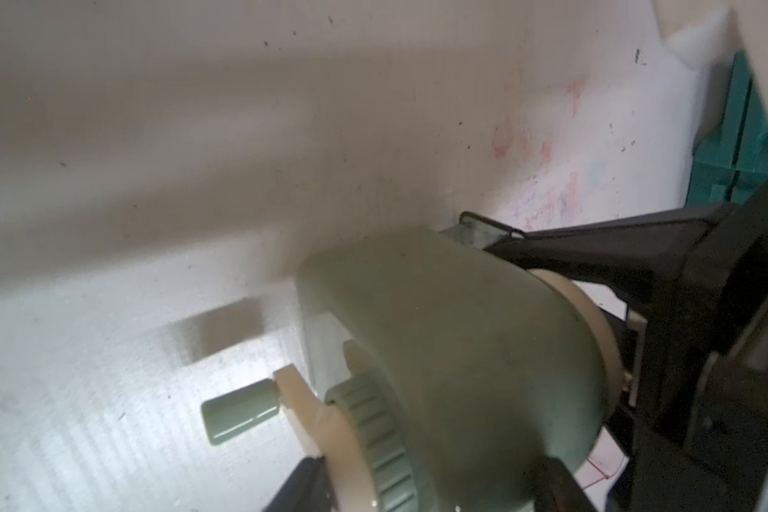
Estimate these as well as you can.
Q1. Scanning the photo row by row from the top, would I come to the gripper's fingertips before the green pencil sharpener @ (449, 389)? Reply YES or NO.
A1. NO

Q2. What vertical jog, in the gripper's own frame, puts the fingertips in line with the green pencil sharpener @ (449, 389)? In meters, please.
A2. up: 0.021

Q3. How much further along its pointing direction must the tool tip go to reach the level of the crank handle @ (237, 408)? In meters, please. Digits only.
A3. 0.022

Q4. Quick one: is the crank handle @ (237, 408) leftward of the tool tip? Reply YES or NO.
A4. YES

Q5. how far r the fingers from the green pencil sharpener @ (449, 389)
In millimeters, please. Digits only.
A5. 22

